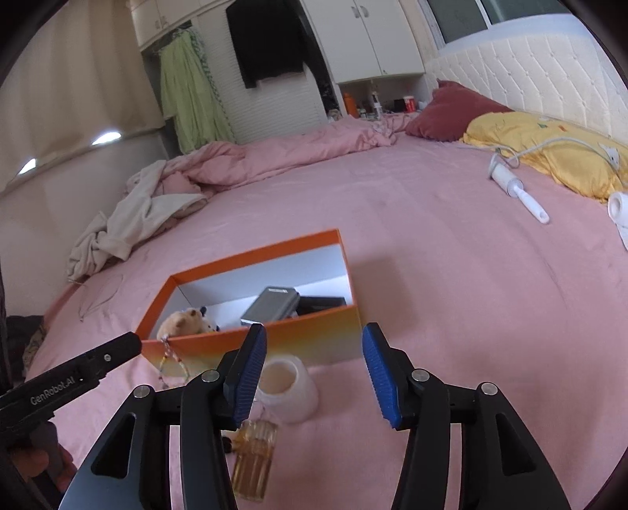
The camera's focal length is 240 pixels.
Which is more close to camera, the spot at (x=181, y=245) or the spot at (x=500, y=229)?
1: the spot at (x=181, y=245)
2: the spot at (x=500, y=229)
2
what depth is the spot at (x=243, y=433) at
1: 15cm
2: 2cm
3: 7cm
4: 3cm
1
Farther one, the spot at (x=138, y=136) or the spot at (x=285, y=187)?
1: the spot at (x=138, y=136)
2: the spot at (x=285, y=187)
1
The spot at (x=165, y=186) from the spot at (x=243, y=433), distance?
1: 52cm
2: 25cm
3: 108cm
3
